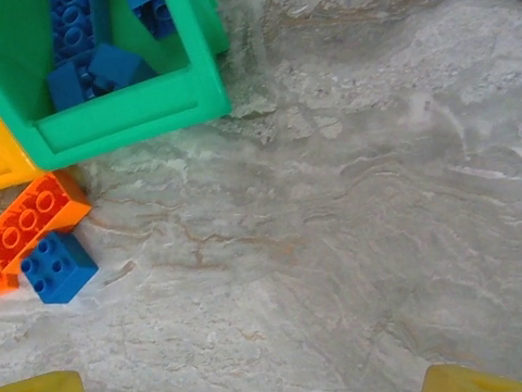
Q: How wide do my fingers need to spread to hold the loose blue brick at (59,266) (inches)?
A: 1.4in.
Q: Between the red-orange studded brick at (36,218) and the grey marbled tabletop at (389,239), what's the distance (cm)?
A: 20.4cm.
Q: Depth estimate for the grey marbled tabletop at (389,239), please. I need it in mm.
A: 211mm.
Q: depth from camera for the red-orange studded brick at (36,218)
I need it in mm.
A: 255mm.
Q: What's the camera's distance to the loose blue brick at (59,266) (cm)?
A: 24.6cm.
